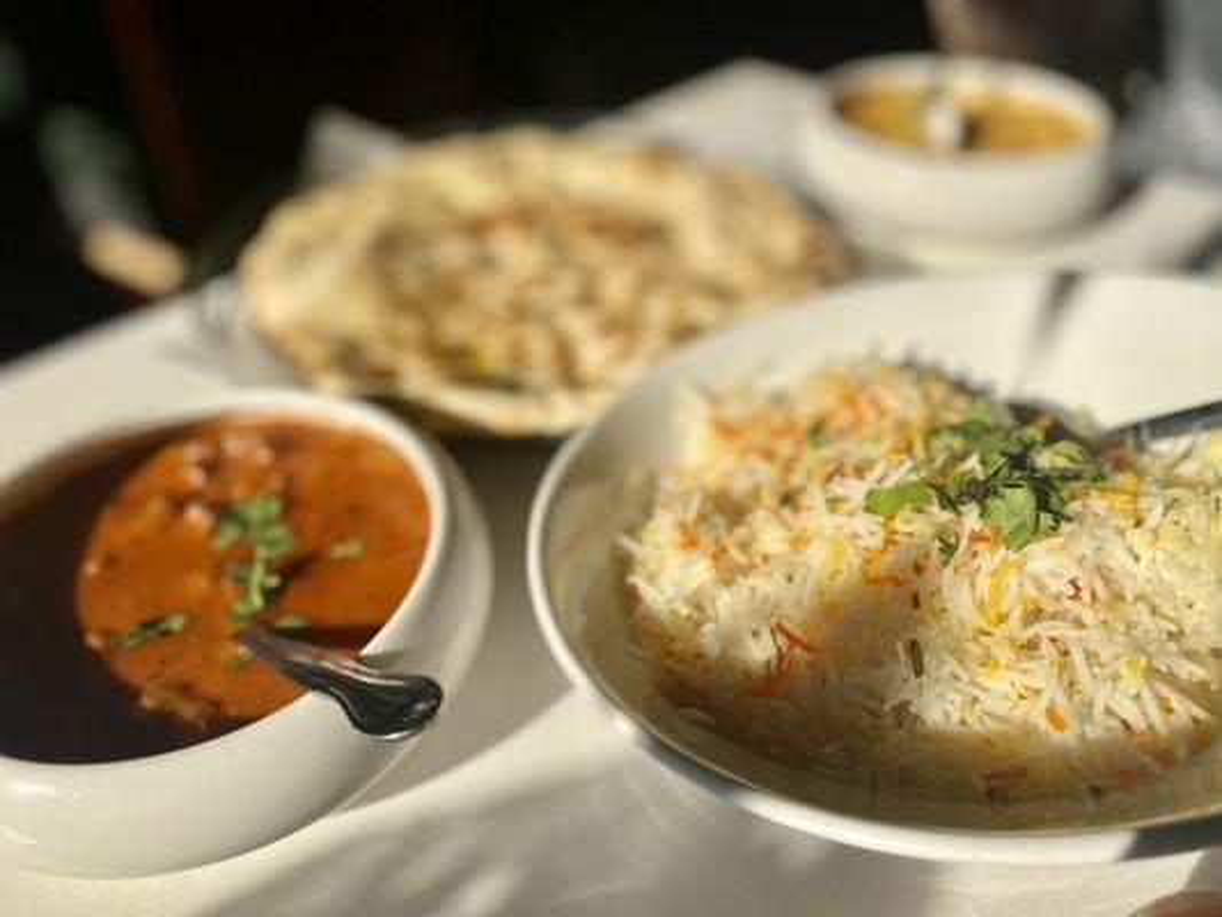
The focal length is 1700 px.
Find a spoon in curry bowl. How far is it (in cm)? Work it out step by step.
Pixel: (351, 684)
Edges: (235, 636), (432, 718)
Span in the image = √((432 − 235)² + (718 − 636)²) = 213 px
Actual span ≈ 5.8 cm
Distance = focal length × actual span / span in the image = 1700 × 5.8 / 213 = 46.3 cm
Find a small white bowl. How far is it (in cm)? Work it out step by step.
Pixel: (952, 177)
Edges: (796, 145), (1108, 166)
Span in the image = √((1108 − 796)² + (166 − 145)²) = 313 px
Actual span ≈ 12.8 cm
Distance = focal length × actual span / span in the image = 1700 × 12.8 / 313 = 69.5 cm
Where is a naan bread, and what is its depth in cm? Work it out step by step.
Pixel: (521, 271)
Edges: (246, 299), (837, 244)
Span in the image = √((837 − 246)² + (299 − 244)²) = 594 px
Actual span ≈ 23.1 cm
Distance = focal length × actual span / span in the image = 1700 × 23.1 / 594 = 66.1 cm
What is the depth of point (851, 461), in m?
0.515
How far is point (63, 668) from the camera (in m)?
0.483
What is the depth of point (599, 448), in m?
0.542
